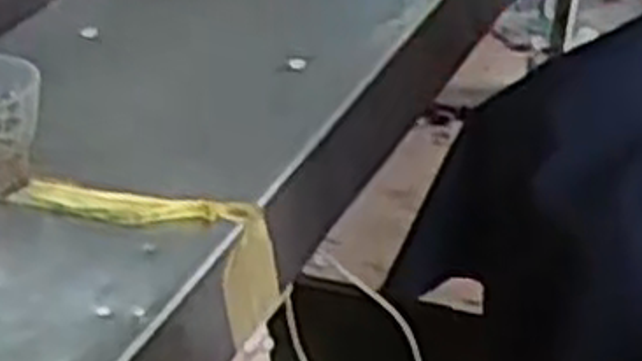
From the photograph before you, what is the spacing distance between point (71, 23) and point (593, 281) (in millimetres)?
418

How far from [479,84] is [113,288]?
150.8cm

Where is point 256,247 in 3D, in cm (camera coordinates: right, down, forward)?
(-2.7, 2.9, 53.6)

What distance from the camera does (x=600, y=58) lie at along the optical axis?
3.393 feet

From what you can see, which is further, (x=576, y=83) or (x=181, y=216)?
(x=576, y=83)

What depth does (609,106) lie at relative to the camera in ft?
3.467

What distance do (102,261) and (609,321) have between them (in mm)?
513

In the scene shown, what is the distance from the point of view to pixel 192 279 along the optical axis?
1.642 ft

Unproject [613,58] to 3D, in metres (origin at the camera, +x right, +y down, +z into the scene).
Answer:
(0.244, -0.102, 1.044)

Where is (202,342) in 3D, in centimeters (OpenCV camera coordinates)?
(-4.8, 6.5, 50.9)

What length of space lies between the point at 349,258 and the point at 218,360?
104.8 centimetres

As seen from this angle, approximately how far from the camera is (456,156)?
1.040 meters

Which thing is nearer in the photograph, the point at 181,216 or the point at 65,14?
the point at 181,216

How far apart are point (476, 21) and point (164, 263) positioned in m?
0.364

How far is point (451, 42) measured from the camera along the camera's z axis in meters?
0.805

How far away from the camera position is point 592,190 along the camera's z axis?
2.871 feet

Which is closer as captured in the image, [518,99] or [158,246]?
[158,246]

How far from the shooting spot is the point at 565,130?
1057 millimetres

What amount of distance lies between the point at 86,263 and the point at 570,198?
1.483 ft

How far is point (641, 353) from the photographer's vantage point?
36.99 inches

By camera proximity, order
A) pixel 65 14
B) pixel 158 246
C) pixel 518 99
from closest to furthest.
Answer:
pixel 158 246 < pixel 65 14 < pixel 518 99

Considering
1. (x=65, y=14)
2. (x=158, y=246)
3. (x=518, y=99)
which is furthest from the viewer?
(x=518, y=99)

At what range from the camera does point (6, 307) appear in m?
0.492
